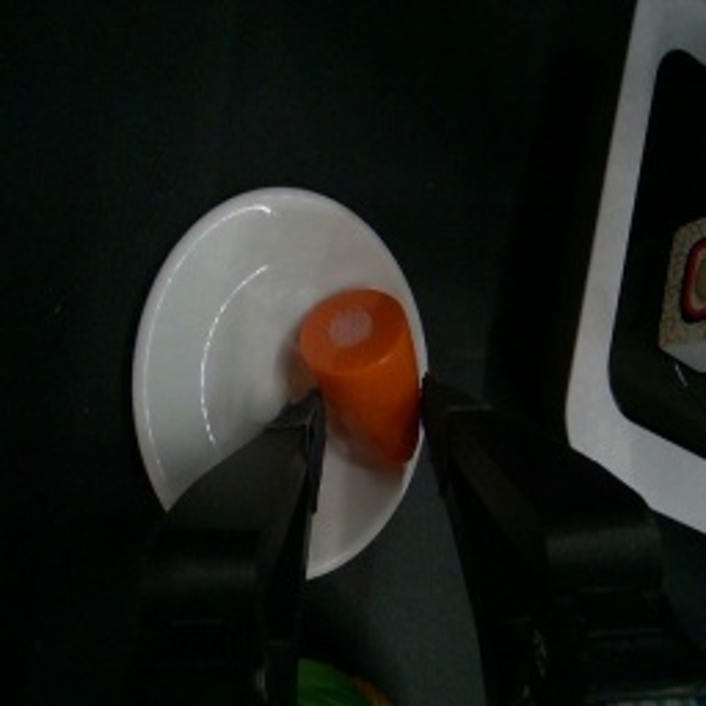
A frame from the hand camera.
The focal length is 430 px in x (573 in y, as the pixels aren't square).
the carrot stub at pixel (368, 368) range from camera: 124 mm
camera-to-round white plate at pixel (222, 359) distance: 140 mm
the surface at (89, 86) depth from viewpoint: 135 mm
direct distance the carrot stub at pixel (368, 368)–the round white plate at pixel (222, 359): 50 mm
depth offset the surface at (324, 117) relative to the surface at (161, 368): 27 mm
